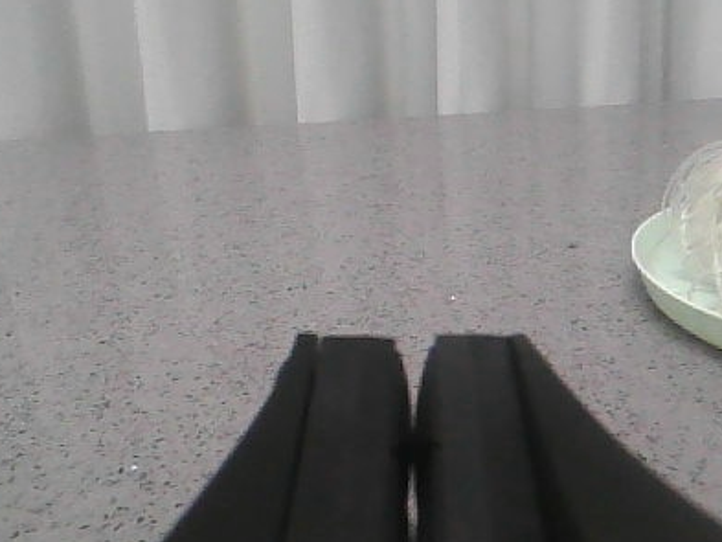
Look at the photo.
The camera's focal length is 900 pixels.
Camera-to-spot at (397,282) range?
Around 0.446 metres.
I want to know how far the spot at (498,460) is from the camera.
I'd say 0.092 metres.
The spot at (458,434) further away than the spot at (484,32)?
no
